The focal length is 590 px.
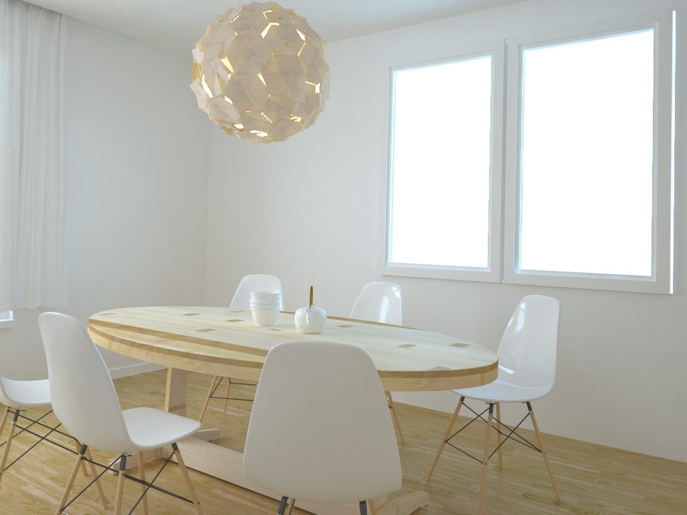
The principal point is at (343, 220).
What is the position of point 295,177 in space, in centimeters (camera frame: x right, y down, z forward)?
(-39, -35, 486)

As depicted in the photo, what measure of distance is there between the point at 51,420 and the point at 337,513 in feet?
7.00

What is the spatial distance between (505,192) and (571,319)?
873 mm

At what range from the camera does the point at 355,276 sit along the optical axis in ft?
14.7

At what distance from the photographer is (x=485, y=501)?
2652 mm

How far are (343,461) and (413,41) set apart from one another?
11.1ft

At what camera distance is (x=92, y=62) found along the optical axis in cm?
453

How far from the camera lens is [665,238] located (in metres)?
3.25

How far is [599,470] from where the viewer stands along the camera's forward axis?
3049mm

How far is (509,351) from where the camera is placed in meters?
2.99

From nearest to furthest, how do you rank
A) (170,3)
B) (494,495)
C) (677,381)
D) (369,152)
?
(494,495) < (677,381) < (170,3) < (369,152)

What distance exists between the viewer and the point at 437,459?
2851 millimetres

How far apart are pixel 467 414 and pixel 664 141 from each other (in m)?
2.07

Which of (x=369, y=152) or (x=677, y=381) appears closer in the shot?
(x=677, y=381)

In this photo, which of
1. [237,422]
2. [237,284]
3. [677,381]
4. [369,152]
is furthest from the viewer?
[237,284]

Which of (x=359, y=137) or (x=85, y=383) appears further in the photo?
(x=359, y=137)

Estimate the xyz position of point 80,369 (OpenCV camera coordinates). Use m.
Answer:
(-0.81, 0.46, 1.84)

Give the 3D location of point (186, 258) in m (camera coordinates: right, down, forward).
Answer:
(-1.39, 0.34, 5.26)

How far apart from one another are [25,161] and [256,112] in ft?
7.68

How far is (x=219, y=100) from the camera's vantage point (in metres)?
2.52

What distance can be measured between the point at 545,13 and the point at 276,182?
243cm

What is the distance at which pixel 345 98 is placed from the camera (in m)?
4.60

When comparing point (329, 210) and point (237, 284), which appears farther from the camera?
point (237, 284)
